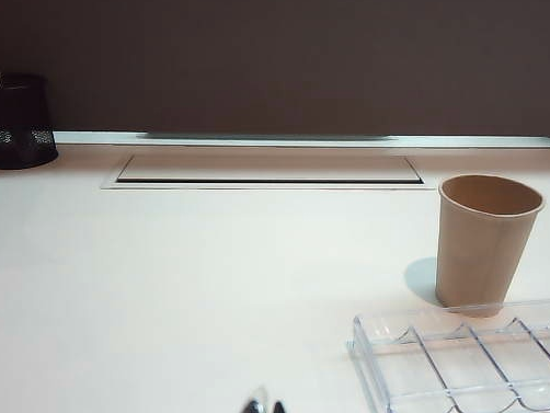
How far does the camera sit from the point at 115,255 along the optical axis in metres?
0.452

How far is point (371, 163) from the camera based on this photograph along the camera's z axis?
2.195 feet

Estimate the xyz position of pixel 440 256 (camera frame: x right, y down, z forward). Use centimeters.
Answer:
(12.8, 3.9, 37.5)

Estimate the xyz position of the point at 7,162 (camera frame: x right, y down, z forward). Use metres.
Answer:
(-0.322, -0.052, 0.632)

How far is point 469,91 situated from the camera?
67.9cm

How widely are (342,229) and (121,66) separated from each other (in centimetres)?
36.6

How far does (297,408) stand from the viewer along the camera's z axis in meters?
0.294

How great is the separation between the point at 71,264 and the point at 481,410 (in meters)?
0.341

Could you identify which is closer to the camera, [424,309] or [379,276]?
[424,309]

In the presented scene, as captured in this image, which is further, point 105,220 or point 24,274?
point 105,220

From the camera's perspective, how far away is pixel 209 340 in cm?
34.9

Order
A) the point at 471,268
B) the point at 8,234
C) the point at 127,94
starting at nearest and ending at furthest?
the point at 471,268 < the point at 8,234 < the point at 127,94

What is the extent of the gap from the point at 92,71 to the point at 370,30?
1.173ft

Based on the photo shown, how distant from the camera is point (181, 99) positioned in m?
0.677

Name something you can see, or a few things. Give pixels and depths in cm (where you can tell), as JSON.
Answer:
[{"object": "black mesh pen holder", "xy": [15, 121]}, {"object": "tan paper cup", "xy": [488, 239], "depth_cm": 33.1}, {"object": "clear plastic chip tray", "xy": [396, 366]}]

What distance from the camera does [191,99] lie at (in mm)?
677

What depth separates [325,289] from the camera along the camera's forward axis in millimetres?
403

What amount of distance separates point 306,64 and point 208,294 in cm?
37.6
